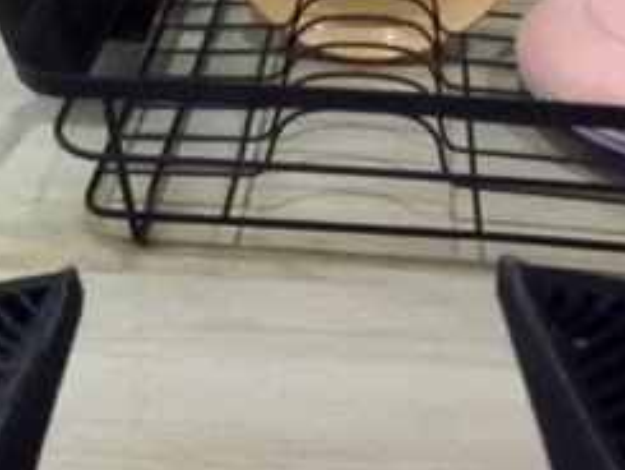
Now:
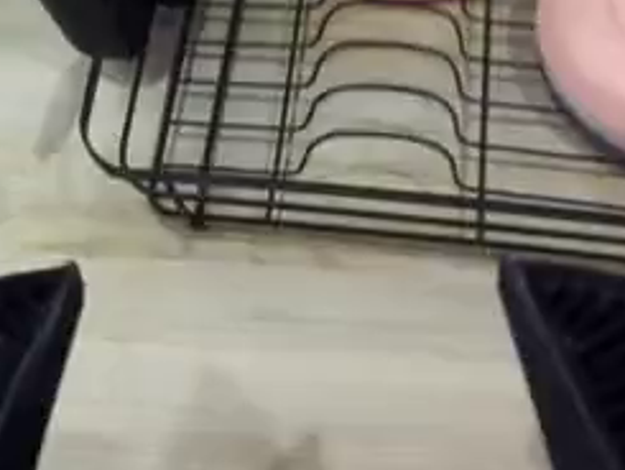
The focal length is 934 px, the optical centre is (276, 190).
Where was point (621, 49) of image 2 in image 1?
[611, 47]
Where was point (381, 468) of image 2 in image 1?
out of view
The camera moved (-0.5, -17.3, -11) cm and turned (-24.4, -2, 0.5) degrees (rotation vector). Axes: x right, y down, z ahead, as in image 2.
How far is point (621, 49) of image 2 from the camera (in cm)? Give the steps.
Same point in image 1: (611, 47)
Lens distortion: small
With the camera's turn undone = (611, 47) rotated by (24.4, 2, -0.5) degrees = (711, -429)
Parallax in y = -429 - 49 = -478 px
Pixels from centre = -429 - 190 = -619 px
Depth = (focal length × move down - pixels from centre × move ahead) / parallax = (934 × (-17.3) - (-619) × (-11)) / (-478) = (-16158.2 - 6809) / (-478) = -22967.2 / (-478) = 48.0 cm
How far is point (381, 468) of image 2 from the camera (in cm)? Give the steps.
Same point in image 1: out of view, so can't triangulate
Depth ≈ 44.8 cm
